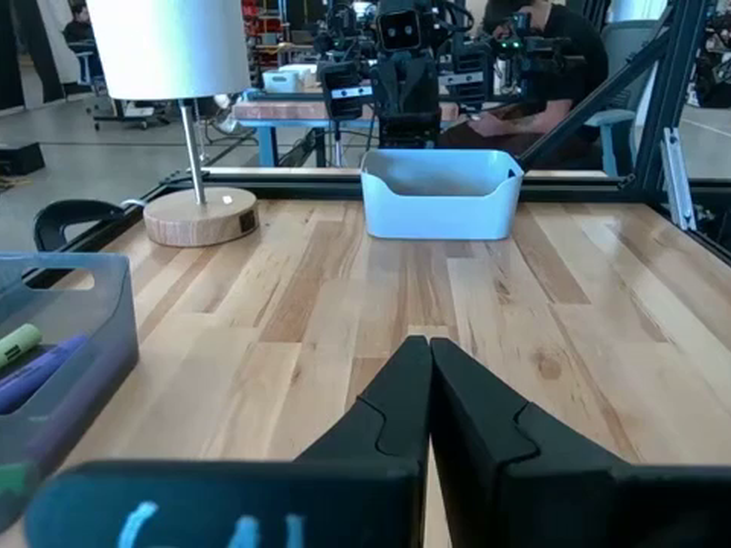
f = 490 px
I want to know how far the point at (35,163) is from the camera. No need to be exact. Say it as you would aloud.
one hundred fifty-five inches
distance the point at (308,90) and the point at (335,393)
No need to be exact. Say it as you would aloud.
seventy-one inches
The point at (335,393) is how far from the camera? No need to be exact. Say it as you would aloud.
fourteen inches
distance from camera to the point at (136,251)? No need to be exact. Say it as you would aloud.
twenty-three inches
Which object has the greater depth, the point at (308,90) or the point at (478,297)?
the point at (308,90)
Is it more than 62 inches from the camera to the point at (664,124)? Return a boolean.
false
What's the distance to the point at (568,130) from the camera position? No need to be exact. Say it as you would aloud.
twenty-seven inches
